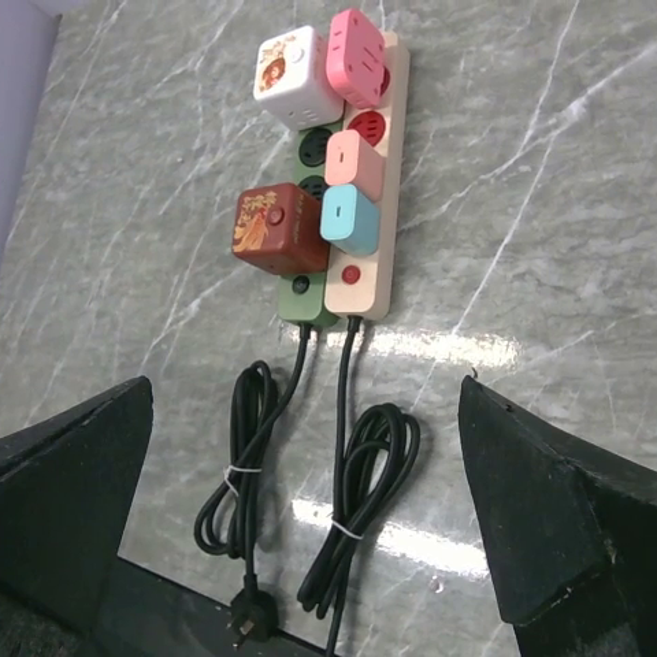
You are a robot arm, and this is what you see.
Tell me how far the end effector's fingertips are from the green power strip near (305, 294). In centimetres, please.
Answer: 30.6
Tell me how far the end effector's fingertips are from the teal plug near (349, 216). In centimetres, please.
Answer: 26.2
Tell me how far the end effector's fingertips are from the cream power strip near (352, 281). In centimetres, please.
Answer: 28.8
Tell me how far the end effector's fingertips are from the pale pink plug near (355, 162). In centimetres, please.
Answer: 28.6
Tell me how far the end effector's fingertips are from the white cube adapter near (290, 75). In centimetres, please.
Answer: 35.0
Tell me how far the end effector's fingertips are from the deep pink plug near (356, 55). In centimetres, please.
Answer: 35.3
